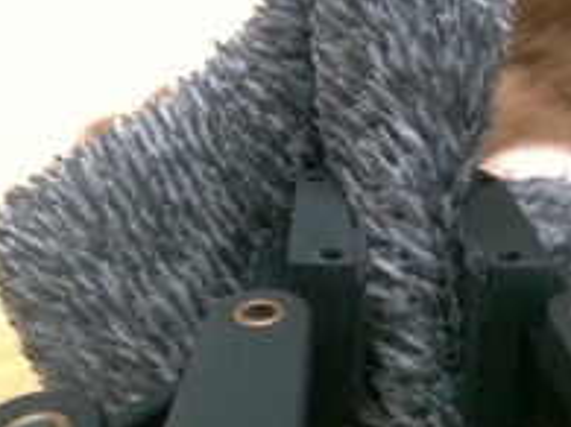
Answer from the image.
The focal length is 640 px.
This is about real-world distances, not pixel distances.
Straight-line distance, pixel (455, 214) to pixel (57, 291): 2.6 inches.
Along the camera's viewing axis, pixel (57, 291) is 4.4 inches out.
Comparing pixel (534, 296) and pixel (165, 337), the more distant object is pixel (165, 337).
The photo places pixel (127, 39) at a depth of 13.3 inches.
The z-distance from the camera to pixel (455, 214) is 3.7 inches.
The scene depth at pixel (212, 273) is 4.5 inches.
